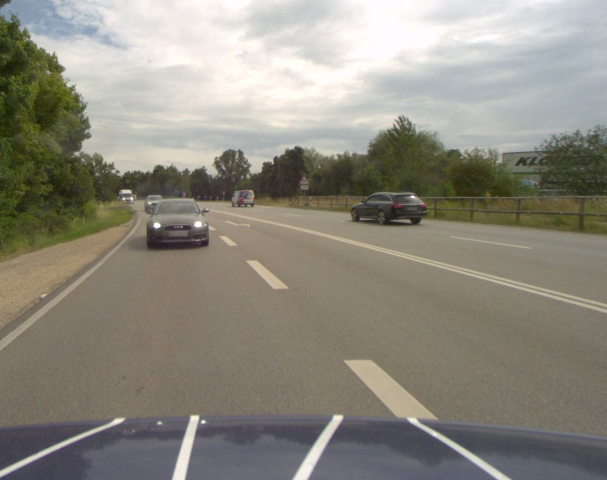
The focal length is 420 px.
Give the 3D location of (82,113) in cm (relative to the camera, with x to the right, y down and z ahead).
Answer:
(-1297, -740, 2221)

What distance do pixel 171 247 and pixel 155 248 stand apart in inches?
37.4

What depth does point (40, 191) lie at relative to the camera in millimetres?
18280

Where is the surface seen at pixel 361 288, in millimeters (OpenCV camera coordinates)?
(889, 813, 7829)

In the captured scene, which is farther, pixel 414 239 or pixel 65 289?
pixel 414 239

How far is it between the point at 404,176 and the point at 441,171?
3.88 meters

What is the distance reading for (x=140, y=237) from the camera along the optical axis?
15670 millimetres

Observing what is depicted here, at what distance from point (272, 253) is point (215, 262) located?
196 centimetres

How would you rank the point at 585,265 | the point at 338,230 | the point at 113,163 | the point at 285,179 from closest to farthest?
the point at 585,265, the point at 338,230, the point at 113,163, the point at 285,179

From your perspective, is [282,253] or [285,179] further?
[285,179]

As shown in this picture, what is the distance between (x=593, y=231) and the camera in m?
17.3

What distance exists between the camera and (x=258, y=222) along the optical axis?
2385 centimetres

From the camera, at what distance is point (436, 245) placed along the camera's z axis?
45.5ft

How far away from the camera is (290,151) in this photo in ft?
211

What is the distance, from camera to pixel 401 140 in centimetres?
4416

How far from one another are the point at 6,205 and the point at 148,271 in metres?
6.64

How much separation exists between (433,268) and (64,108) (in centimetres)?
1933

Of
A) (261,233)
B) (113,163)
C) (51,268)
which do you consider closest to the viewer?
(51,268)

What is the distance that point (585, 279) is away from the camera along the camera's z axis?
30.2 ft

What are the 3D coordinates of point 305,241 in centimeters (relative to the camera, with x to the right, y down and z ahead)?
(-7, 4, 1462)

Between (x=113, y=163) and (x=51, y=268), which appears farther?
(x=113, y=163)

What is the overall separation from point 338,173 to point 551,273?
6343 centimetres

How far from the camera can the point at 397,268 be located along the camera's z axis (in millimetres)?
9785
